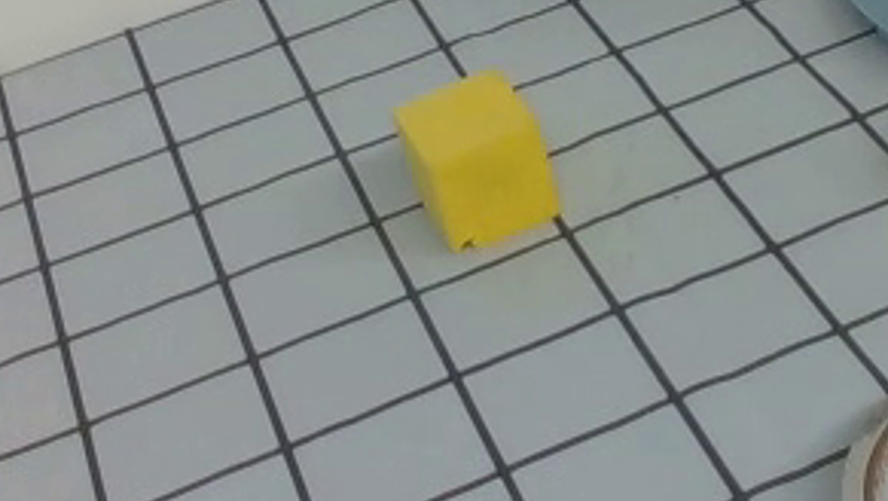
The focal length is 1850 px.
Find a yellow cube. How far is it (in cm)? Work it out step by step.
Pixel: (471, 132)
Edges: (450, 87), (509, 235)
Size in the image = √((509 − 450)² + (235 − 87)²) = 159 px
Physical size ≈ 4.7 cm
Distance from the camera = focal length × physical size / size in the image = 1850 × 4.7 / 159 = 54.7 cm
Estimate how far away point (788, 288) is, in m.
0.51
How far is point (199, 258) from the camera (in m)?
0.56
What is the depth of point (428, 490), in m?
0.47
